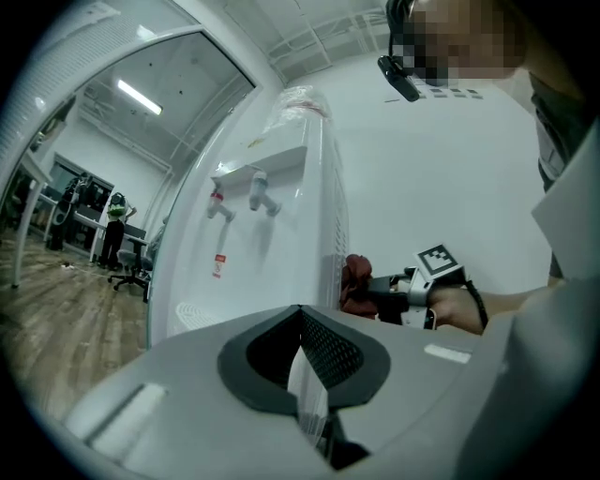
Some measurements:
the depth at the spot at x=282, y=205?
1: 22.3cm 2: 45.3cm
1
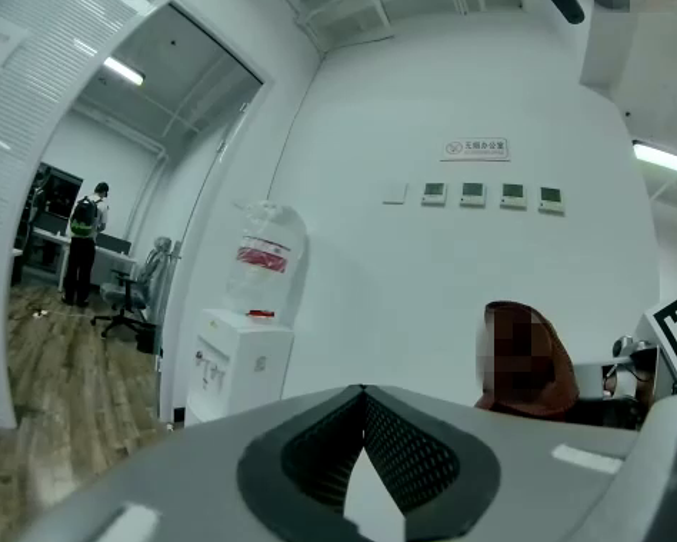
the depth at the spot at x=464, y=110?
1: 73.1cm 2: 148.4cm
1
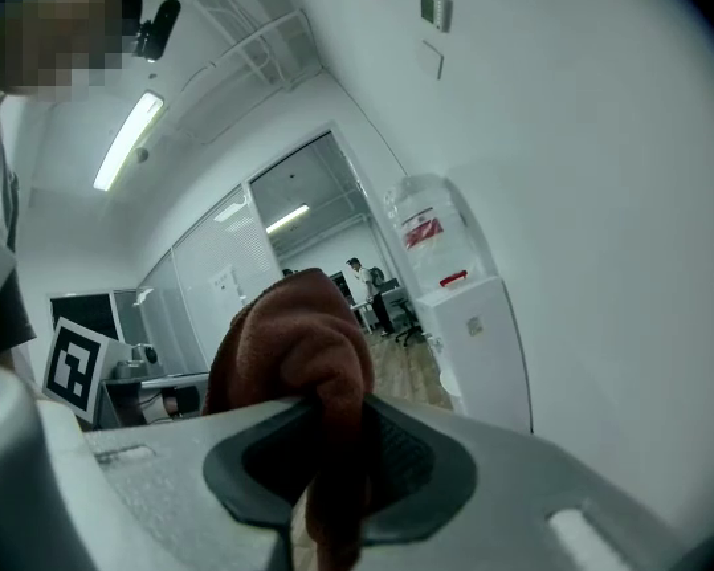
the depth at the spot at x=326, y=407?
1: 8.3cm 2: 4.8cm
1
